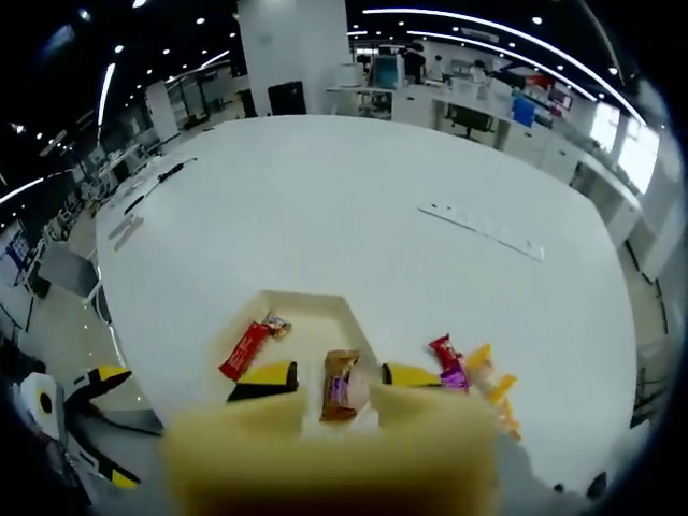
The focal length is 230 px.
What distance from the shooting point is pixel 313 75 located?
194.5cm

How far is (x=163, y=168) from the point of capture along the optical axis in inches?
33.31

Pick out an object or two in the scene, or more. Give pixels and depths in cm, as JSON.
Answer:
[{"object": "thin strip", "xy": [484, 231], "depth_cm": 37.3}, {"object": "brown wrapped snack", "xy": [342, 387], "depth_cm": 21.2}, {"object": "cream hexagonal tray", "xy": [306, 297], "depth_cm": 28.0}, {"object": "red wrapped snack", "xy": [246, 350], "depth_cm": 24.7}]

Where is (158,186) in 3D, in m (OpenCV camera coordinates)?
(-0.761, -0.323, 0.688)

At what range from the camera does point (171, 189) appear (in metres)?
0.629

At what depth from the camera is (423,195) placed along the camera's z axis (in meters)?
0.455

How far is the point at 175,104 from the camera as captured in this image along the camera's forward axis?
144.83 inches

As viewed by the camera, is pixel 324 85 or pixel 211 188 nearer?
pixel 211 188

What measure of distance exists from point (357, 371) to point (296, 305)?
114mm

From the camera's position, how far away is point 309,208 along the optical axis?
44.9 centimetres

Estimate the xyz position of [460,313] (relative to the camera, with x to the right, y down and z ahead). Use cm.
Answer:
(17.0, 7.0, 27.7)

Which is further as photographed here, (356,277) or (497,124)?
(497,124)

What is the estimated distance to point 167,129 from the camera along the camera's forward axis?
148.17 inches

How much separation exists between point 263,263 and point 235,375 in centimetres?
18.9

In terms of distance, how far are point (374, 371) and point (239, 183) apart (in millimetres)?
575

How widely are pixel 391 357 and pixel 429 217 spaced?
27.8 centimetres

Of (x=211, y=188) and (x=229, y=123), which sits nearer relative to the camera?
(x=211, y=188)

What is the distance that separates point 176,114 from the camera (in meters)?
3.889
